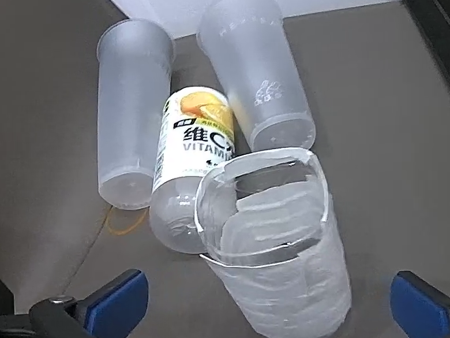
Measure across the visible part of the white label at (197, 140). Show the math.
Real size ≈ 5.6 cm
Edges: (160, 135), (233, 145)
Apparent size = √((233 - 160)² + (145 - 135)²) = 74 px
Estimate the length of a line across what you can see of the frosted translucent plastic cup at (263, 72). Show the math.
Real size ≈ 6.5 cm
Edges: (221, 85), (294, 63)
Apparent size = √((294 - 221)² + (85 - 63)²) = 76 px
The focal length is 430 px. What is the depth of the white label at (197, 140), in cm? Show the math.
Distance = focal length × real size / apparent size = 430 × 5.6 / 74 = 32.5 cm
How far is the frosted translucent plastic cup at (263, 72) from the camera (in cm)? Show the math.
Distance = focal length × real size / apparent size = 430 × 6.5 / 76 = 36.8 cm
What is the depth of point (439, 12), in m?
0.398
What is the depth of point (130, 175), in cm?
32.5
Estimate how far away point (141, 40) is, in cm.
39.9
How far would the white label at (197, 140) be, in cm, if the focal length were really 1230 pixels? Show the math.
Distance = focal length × real size / apparent size = 1230 × 5.6 / 74 = 93.1 cm
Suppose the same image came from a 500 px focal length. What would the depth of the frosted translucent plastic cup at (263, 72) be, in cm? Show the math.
Distance = focal length × real size / apparent size = 500 × 6.5 / 76 = 42.8 cm
